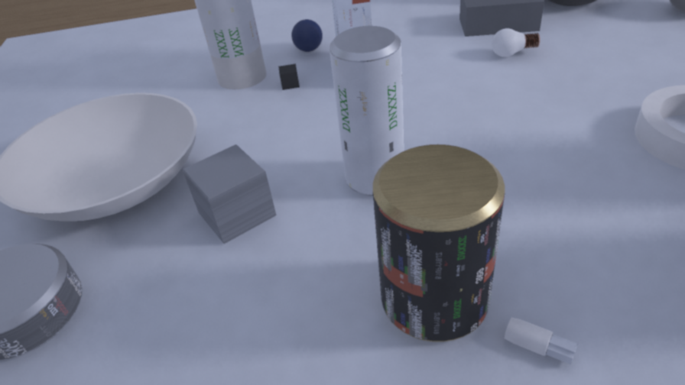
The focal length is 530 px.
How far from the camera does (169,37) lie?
0.758 metres

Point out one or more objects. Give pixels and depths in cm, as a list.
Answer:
- plug (540, 340): 32.3 cm
- block (500, 16): 65.0 cm
- ball (306, 35): 65.1 cm
- cube (230, 192): 40.8 cm

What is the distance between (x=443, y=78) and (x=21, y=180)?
440mm

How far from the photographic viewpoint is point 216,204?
1.330ft

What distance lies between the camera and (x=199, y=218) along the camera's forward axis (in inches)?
18.05

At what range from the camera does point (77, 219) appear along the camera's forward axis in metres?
0.431

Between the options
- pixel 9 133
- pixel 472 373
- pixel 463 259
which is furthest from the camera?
pixel 9 133

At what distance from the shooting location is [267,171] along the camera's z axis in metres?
0.499

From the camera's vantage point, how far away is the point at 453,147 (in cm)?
31.9

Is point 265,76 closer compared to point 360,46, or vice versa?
point 360,46

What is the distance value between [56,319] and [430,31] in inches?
21.23

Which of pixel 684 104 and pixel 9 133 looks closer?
pixel 684 104

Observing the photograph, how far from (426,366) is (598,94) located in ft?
1.195

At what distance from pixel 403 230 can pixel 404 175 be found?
3.6 cm

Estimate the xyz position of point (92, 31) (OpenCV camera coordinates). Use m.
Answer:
(-0.380, -0.245, 0.803)

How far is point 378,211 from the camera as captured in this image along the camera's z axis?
295 mm

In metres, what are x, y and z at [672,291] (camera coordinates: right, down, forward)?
(0.222, 0.067, 0.356)

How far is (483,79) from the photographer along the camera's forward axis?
1.926 feet
